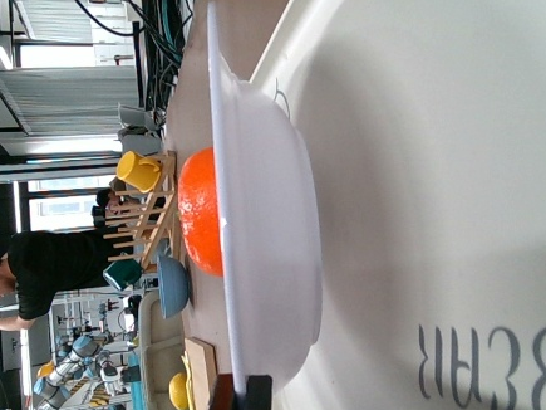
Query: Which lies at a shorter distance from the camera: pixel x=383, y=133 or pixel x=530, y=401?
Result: Pixel x=530, y=401.
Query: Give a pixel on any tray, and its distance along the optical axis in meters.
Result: x=475, y=145, 0.157 m
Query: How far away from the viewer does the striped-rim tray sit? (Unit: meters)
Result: The camera can't see the striped-rim tray from here.
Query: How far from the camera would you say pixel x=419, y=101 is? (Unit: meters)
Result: 0.183 m.
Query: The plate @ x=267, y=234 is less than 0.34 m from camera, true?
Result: Yep.
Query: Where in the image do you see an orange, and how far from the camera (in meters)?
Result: x=201, y=214, 0.246 m
